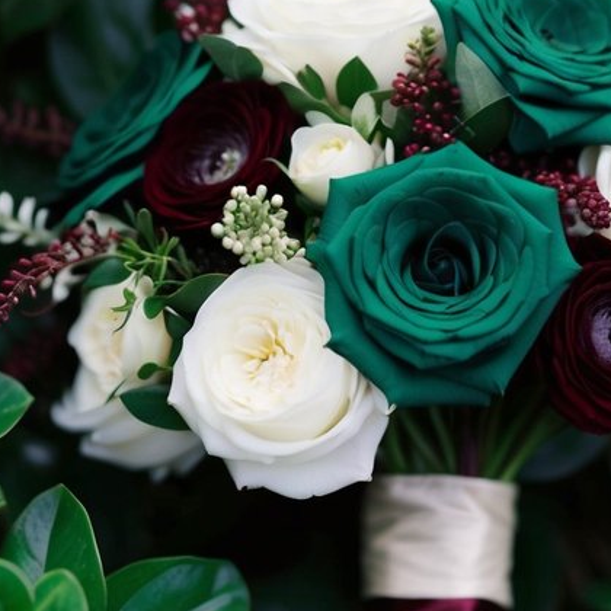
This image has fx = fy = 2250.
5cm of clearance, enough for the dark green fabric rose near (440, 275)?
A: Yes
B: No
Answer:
B
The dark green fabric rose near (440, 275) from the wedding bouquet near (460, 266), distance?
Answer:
0.9cm
